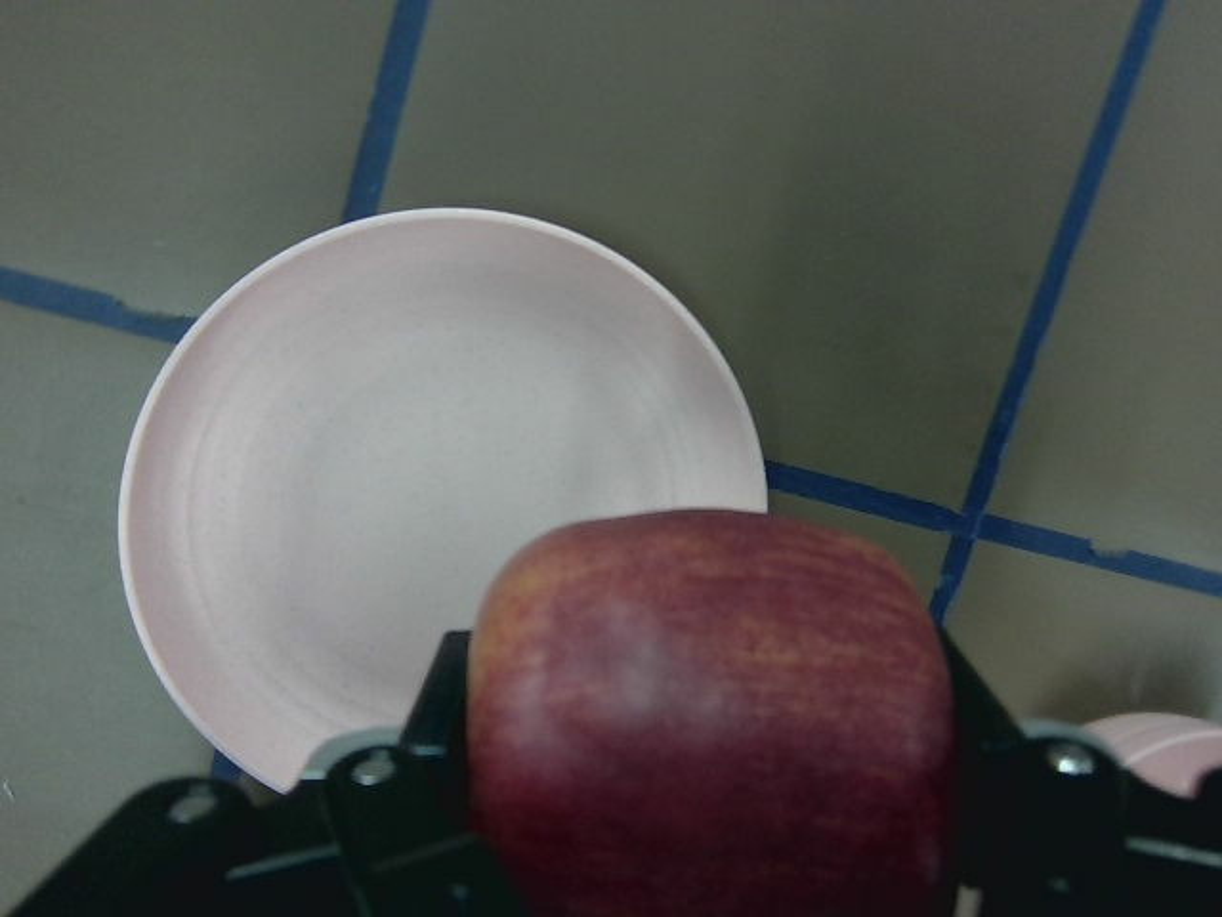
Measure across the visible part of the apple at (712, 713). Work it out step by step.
Actual size ≈ 6.6 cm
Opposite edges: (468, 713), (951, 713)
Size in pixels = 951 − 468 = 483 px
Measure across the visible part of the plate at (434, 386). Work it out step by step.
Actual size ≈ 18.6 cm
Opposite edges: (132, 610), (668, 295)
Size in pixels = √((668 − 132)² + (610 − 295)²) = 622 px
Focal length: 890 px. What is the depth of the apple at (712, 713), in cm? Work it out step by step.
Depth = focal length × actual size / size in pixels = 890 × 6.6 / 483 = 12.2 cm
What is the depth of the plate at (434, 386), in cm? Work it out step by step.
Depth = focal length × actual size / size in pixels = 890 × 18.6 / 622 = 26.6 cm
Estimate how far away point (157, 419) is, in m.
0.26
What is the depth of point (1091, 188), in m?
0.32
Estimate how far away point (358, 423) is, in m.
0.29
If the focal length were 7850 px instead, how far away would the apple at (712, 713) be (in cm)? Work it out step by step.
Depth = focal length × actual size / size in pixels = 7850 × 6.6 / 483 = 107.3 cm
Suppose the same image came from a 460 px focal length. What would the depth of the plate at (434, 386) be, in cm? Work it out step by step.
Depth = focal length × actual size / size in pixels = 460 × 18.6 / 622 = 13.8 cm
